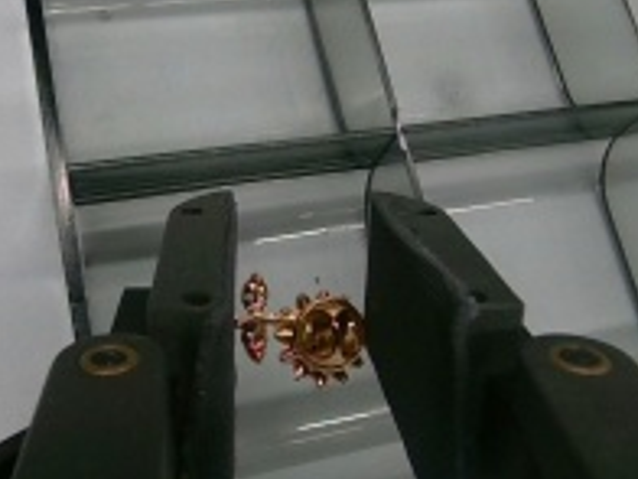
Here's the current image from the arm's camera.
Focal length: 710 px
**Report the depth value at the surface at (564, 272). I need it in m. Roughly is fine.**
Somewhere near 0.16 m.

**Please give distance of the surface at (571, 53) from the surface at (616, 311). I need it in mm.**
Somewhere around 60 mm.

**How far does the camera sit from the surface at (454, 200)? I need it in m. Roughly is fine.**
It's about 0.16 m away.

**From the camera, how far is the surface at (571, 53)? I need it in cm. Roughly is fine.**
Its depth is about 17 cm.

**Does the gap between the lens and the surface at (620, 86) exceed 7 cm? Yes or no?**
Yes.

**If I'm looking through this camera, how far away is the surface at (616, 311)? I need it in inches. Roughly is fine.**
About 6 in.

